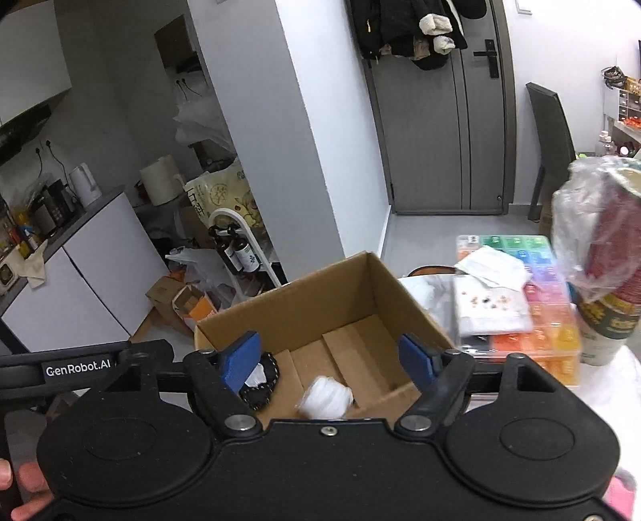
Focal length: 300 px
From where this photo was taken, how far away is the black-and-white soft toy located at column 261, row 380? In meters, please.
0.301 m
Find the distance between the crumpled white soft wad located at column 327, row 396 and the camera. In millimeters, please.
258 mm
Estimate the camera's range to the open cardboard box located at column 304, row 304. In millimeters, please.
318 mm
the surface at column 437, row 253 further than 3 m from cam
no
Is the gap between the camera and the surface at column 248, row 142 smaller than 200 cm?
yes
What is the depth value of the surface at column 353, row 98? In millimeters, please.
1123 mm
